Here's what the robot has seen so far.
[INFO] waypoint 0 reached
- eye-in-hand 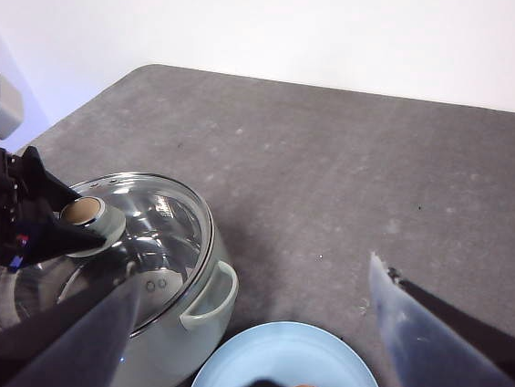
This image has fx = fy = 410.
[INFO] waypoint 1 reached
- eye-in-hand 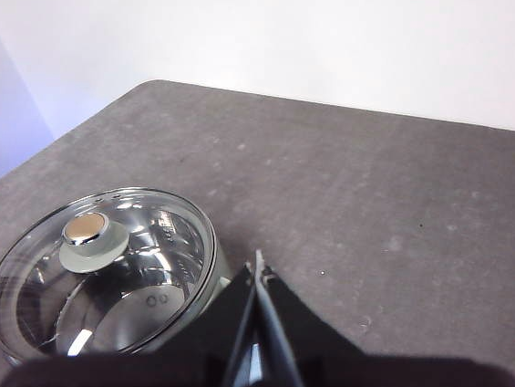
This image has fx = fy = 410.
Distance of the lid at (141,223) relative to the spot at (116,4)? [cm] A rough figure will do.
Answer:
73 cm
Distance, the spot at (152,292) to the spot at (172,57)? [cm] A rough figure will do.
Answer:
68 cm
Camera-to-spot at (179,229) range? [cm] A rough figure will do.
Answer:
53 cm
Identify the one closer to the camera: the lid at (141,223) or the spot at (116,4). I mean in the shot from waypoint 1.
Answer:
the lid at (141,223)
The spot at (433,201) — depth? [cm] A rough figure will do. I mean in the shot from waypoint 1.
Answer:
63 cm
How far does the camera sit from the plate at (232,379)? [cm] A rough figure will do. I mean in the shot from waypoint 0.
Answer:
45 cm
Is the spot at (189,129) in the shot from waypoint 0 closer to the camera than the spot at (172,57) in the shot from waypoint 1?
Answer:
yes
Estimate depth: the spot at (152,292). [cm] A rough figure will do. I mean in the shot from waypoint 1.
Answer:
57 cm
